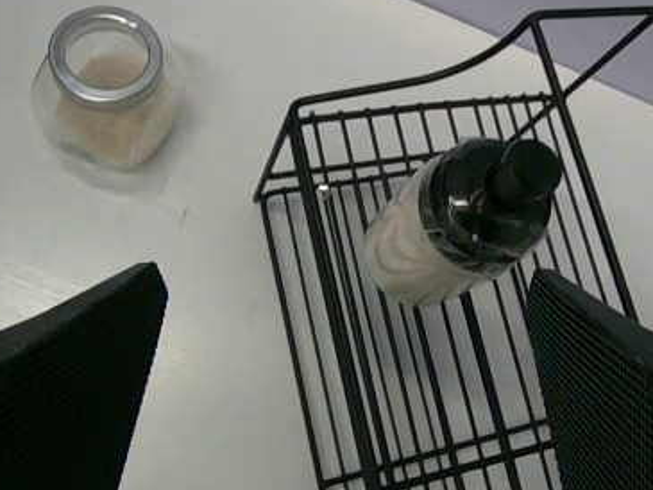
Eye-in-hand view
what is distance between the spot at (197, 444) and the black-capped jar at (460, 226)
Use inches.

approx. 11.0 inches

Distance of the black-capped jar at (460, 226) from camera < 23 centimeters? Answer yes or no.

no

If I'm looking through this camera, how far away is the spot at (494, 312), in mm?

approx. 557 millimeters

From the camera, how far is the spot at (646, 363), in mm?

approx. 91 millimeters

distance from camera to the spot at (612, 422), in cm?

approx. 9.8 centimeters

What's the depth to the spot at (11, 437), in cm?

approx. 9.5 centimeters

